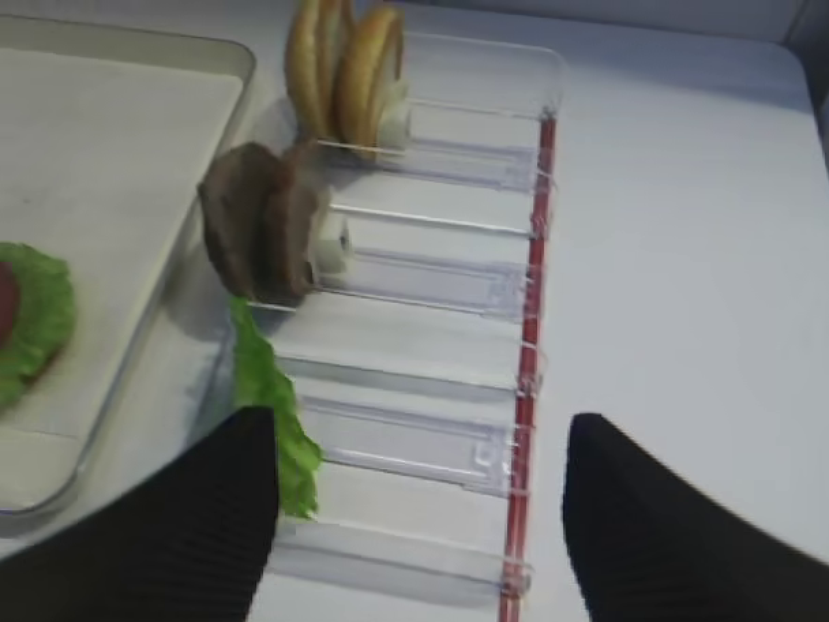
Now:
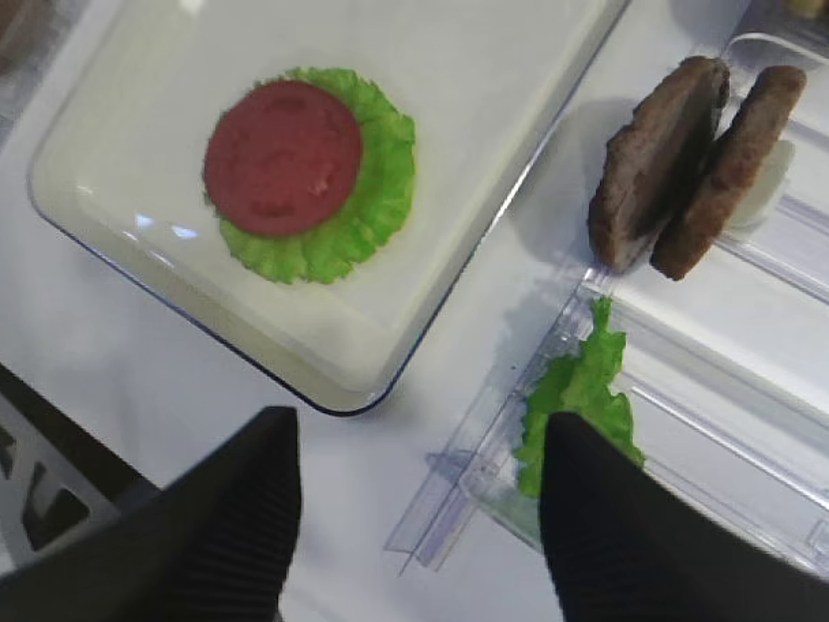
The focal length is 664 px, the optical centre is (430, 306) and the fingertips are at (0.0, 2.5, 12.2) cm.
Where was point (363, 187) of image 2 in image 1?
[25, 319]
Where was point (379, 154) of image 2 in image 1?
[37, 289]
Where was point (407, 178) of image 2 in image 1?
[65, 299]
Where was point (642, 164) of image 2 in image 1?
[223, 191]
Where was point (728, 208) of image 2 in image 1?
[286, 201]
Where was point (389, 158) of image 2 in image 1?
[46, 289]
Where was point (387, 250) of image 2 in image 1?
[61, 372]
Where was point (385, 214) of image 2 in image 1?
[49, 331]
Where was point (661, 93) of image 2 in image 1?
[226, 155]
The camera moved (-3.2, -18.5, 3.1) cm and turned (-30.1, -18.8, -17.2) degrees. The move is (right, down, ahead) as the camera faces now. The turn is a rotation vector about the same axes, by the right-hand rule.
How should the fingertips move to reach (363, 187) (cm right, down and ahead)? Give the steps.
Same point in image 1: (25, 319)
Lens distortion: small
Corrected for the turn = (25, 319) rotated by (30.1, 18.8, 17.2) degrees = (308, -135)
Shift in y = -135 - 187 = -322 px
Pixels from centre = -135 - 306 = -441 px
Depth = (focal length × move down - pixels from centre × move ahead) / shift = (664 × (-18.5) - (-441) × 3.1) / (-322) = (-12284 - (-1367.1)) / (-322) = -10916.9 / (-322) = 33.9 cm
Right of the camera = (x - centre x) × depth / focal length = (363 - 430) × 33.9 / 664 = -3.4 cm
Down from the camera = (y - centre y) × depth / focal length = (187 - 306) × 33.9 / 664 = -6.1 cm
From the fingertips = (right, down, depth) - fingertips = (-3.4, -6.1, 33.9) - (0.0, 2.5, 12.2) = (-3.4, -8.6, 21.7) cm
Would closing now pinch that exact spot? no
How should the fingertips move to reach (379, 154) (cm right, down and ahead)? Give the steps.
Same point in image 1: (37, 289)
Lens distortion: small
Corrected for the turn = (37, 289) rotated by (30.1, 18.8, 17.2) degrees = (322, -170)
Shift in y = -170 - 154 = -324 px
Pixels from centre = -170 - 306 = -476 px
Depth = (focal length × move down - pixels from centre × move ahead) / shift = (664 × (-18.5) - (-476) × 3.1) / (-324) = (-12284 - (-1475.6)) / (-324) = -10808.4 / (-324) = 33.4 cm
Right of the camera = (x - centre x) × depth / focal length = (379 - 430) × 33.4 / 664 = -2.6 cm
Down from the camera = (y - centre y) × depth / focal length = (154 - 306) × 33.4 / 664 = -7.6 cm
From the fingertips = (right, down, depth) - fingertips = (-2.6, -7.6, 33.4) - (0.0, 2.5, 12.2) = (-2.6, -10.1, 21.2) cm
Would closing now pinch that exact spot? no
